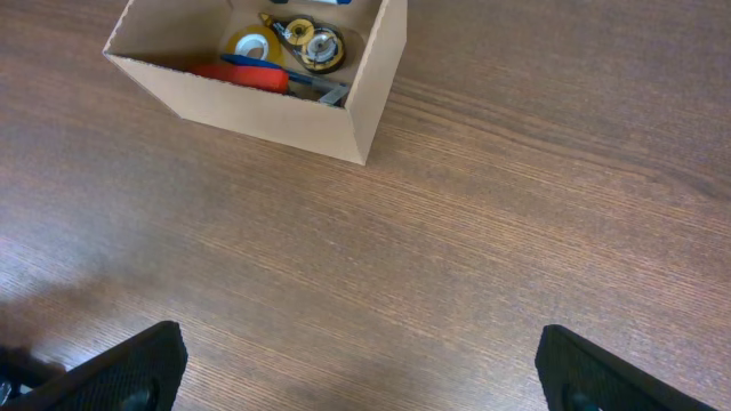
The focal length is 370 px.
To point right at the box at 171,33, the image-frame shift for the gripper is up.
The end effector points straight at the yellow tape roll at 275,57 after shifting nine centimetres left and five centimetres up.
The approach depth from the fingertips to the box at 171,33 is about twenty-eight centimetres.
